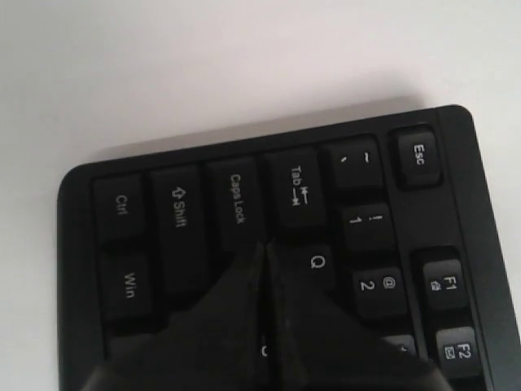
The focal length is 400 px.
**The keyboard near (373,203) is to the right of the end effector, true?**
yep

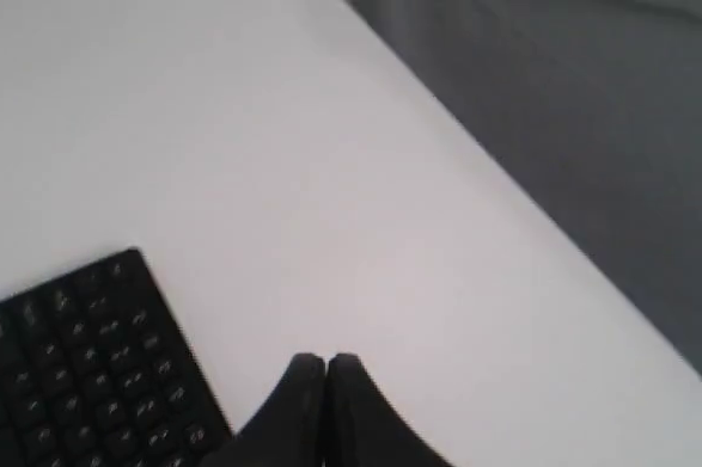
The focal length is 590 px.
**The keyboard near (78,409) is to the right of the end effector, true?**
nope

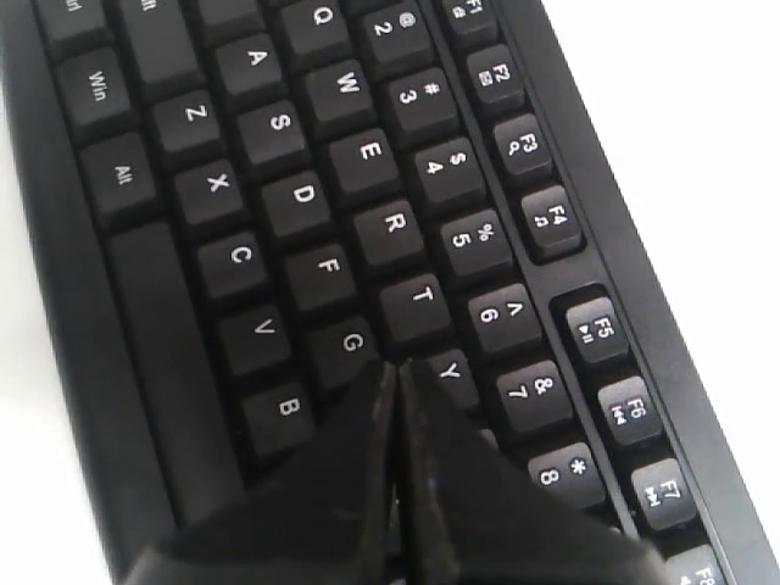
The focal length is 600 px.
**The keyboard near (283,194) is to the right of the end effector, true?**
nope

